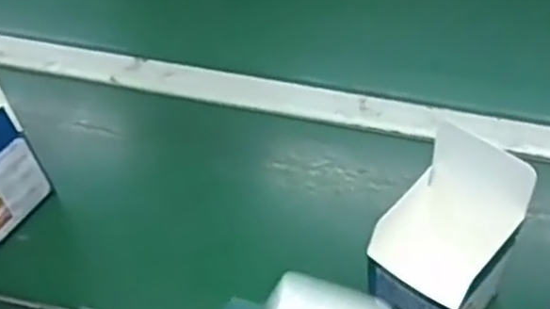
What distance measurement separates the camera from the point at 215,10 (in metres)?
0.898

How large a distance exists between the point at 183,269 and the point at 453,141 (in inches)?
12.36

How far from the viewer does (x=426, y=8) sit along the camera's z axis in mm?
863

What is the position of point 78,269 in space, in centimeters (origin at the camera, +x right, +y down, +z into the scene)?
(-17.9, 10.6, 70.7)

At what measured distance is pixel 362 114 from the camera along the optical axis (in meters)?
0.743

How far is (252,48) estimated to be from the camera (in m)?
0.893

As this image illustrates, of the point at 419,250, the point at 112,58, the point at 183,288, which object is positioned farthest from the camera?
the point at 112,58

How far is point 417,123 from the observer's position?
0.728m

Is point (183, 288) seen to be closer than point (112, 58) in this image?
Yes

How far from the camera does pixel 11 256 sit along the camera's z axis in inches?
27.55

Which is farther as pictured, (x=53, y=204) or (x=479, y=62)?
(x=479, y=62)

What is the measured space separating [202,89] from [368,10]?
23.9cm

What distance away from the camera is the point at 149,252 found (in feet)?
2.379

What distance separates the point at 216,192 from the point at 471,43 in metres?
0.338

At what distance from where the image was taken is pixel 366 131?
72.8 cm

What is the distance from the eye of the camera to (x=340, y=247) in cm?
70.6

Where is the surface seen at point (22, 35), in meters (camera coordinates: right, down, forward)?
(-0.280, -0.133, 0.870)

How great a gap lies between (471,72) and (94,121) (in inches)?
16.22

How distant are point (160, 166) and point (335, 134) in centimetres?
17.5

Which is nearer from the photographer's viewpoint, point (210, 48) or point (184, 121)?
point (184, 121)

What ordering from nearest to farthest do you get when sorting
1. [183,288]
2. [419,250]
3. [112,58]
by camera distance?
[419,250] < [183,288] < [112,58]

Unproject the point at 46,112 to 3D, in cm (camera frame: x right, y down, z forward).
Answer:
(-22.8, -4.2, 77.9)

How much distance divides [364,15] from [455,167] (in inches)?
15.52
